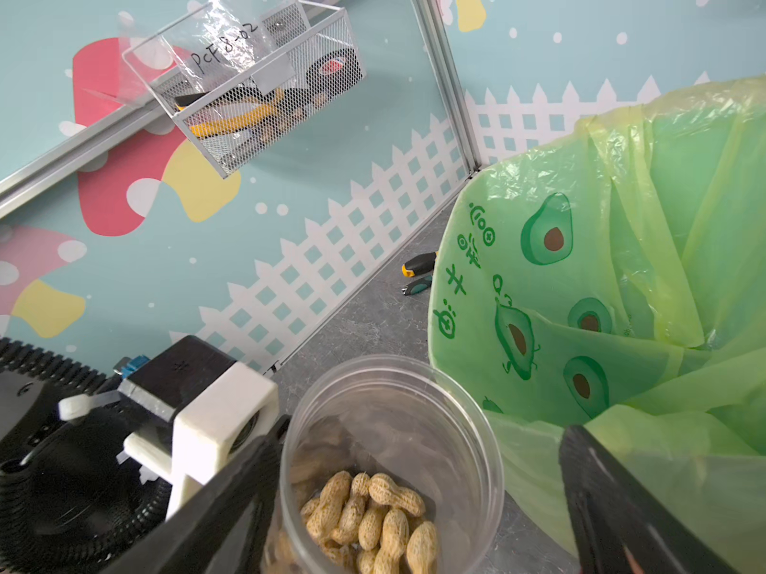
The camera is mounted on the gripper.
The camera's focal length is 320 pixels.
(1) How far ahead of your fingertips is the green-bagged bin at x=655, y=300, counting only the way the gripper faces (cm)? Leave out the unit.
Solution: 19.2
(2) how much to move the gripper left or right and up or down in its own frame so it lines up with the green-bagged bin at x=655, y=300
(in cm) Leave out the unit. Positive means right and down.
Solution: (+21.8, +5.9)
